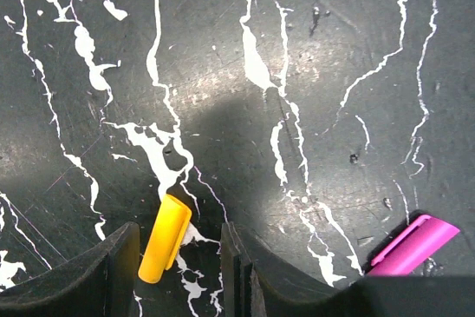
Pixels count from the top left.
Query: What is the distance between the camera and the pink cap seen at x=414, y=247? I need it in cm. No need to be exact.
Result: Around 15 centimeters.
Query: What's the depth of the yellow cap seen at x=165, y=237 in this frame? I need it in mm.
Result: About 154 millimeters from the camera.
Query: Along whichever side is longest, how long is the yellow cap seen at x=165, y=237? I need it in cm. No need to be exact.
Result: I make the yellow cap seen at x=165, y=237 about 4 centimeters.
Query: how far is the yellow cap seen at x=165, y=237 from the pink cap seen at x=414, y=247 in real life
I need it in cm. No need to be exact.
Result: Close to 11 centimeters.
